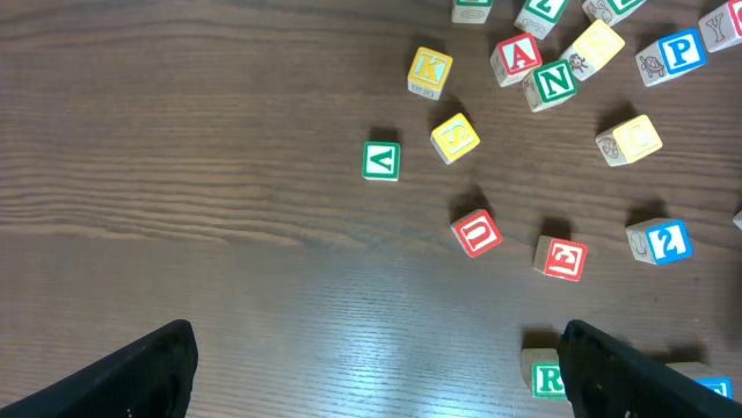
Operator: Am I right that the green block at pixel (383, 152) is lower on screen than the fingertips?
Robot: No
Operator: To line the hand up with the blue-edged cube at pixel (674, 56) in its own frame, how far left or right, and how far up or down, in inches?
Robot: Right by 9.4 inches, then up by 2.0 inches
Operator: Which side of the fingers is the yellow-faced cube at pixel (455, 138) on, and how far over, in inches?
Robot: Right by 2.6 inches
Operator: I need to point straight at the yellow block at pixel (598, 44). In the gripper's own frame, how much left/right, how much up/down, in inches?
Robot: Right by 7.1 inches, then up by 2.3 inches
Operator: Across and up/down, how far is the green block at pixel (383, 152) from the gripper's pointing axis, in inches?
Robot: Right by 0.3 inches, then down by 1.0 inches
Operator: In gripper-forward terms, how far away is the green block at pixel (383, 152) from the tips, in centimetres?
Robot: 23.5 centimetres
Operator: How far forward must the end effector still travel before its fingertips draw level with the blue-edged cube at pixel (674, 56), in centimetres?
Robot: 24.9 centimetres
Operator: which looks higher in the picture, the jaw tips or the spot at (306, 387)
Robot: The jaw tips
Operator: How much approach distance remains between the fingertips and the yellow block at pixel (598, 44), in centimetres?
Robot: 25.8 centimetres
